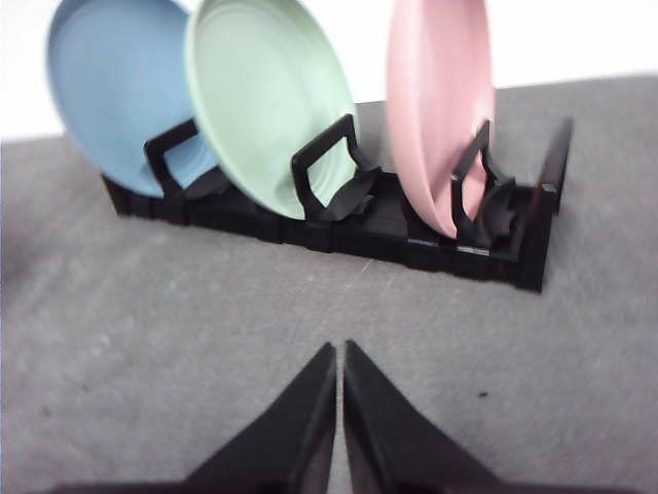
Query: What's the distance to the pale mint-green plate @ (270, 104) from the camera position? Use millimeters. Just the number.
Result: 403
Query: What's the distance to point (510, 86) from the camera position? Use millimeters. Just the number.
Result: 677
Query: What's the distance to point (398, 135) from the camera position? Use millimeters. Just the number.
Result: 259
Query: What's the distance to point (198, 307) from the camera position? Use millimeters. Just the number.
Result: 336
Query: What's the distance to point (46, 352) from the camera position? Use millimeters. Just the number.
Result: 313
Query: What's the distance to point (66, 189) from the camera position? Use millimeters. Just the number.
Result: 548
